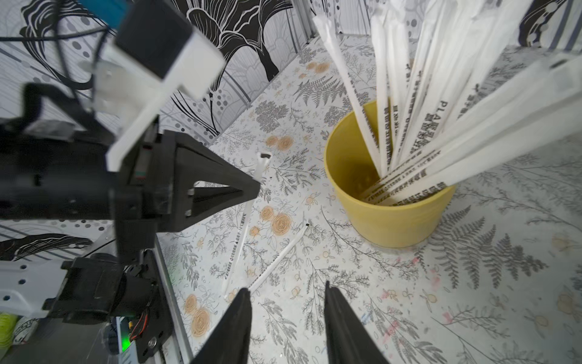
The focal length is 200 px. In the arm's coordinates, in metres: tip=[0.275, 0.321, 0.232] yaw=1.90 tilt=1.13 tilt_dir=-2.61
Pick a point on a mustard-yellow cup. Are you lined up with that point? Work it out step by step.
Mustard-yellow cup: at (395, 226)
Going straight down, the gripper lands at: (356, 326)
Gap right in the picture ≈ 0.061 m
Gap up in the picture ≈ 0.062 m
Picture right, in the arm's axes = (cos(yaw), sin(yaw)) = (cos(1.90), sin(1.90)) = (-0.323, 0.946)
Picture up, in the arm's axes = (-sin(yaw), cos(yaw)) = (-0.946, -0.323)
Move = gap right × picture right + gap up × picture up = 0.061 × (-0.323, 0.946) + 0.062 × (-0.946, -0.323) = (-0.078, 0.038) m
Goal = tip + move = (0.275, 0.321) + (-0.078, 0.038) = (0.197, 0.359) m
Distance to move = √((-0.078)² + 0.038²) = 0.087 m
Lined up (within 0.02 m)? 0.087 ≥ 0.02, so no
